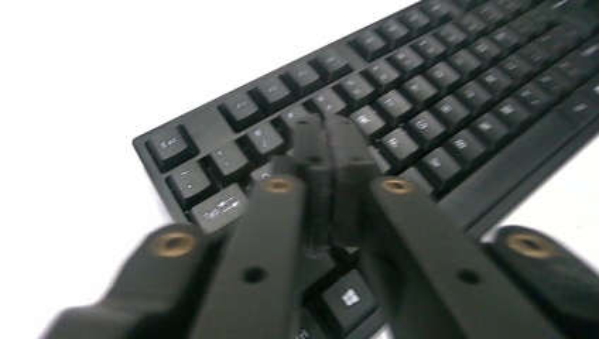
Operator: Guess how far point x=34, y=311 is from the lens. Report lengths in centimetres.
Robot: 12.3 centimetres from the camera.
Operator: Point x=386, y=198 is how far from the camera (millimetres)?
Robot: Roughly 73 millimetres.
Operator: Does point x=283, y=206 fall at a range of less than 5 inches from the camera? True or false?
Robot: True.
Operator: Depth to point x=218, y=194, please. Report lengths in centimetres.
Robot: Estimated at 12.9 centimetres.
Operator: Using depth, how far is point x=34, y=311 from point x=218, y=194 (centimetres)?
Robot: Approximately 8.7 centimetres.
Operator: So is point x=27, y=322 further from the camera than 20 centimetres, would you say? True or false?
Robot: False.
